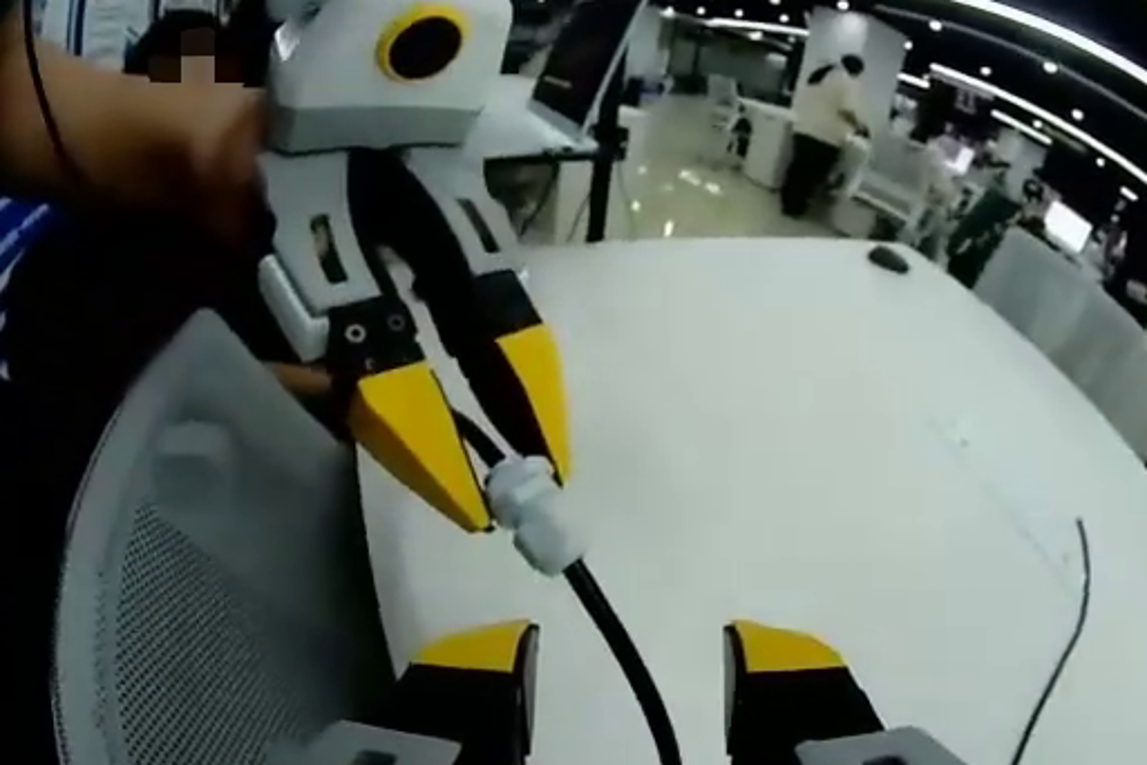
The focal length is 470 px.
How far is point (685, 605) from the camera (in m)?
0.287
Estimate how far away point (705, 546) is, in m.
0.323
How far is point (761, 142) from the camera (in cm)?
380.5
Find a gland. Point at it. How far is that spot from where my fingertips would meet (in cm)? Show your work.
Where the fingertips would meet: pixel (624, 613), depth ≈ 12.5 cm
Gland: pixel (539, 524), depth ≈ 11.4 cm
Forward = object depth - fingertip depth = 11.4 - 12.5 = -1.1 cm
Right of the fingertips ≈ -2.2 cm
Down from the fingertips ≈ -3.0 cm
Distance = sqrt(forward^2 + right^2 + down^2) = sqrt((-1.1)^2 + (-2.2)^2 + (-3.0)^2) = 3.9 cm
